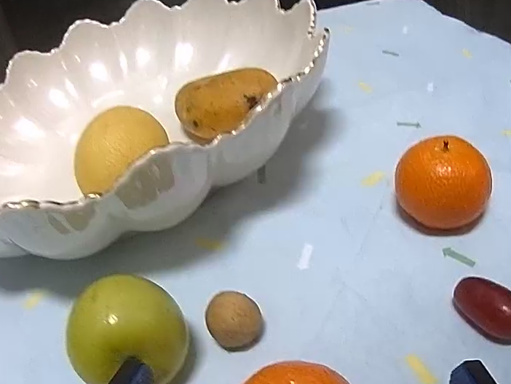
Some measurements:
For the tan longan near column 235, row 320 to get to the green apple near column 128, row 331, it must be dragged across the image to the left.
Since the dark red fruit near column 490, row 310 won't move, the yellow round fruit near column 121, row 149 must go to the right in the image to meet it.
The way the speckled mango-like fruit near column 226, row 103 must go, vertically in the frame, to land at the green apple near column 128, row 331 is down.
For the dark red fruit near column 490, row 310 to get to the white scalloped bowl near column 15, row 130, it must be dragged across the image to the left.
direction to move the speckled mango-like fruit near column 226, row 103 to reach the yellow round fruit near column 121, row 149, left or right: left
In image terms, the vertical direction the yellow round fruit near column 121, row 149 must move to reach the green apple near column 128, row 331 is down.
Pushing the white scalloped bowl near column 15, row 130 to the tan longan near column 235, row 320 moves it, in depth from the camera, closer
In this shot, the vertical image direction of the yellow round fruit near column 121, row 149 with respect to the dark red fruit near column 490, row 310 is up.
